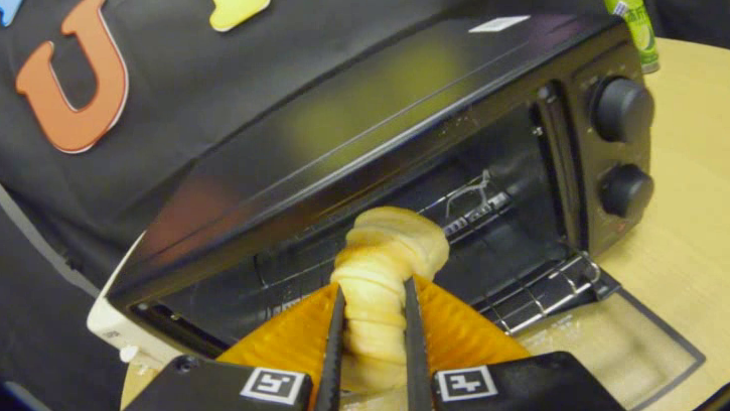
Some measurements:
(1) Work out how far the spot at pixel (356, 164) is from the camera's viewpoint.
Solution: Somewhere near 4.6 inches.
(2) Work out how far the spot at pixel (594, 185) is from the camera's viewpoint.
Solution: Somewhere near 6.1 inches.
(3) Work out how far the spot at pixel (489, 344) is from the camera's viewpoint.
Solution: Somewhere near 3.5 inches.
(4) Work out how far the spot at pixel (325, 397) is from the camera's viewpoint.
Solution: Somewhere near 2.8 inches.
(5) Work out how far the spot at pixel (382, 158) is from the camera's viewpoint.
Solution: Somewhere near 4.6 inches.
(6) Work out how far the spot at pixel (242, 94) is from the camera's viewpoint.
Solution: Somewhere near 19.0 inches.
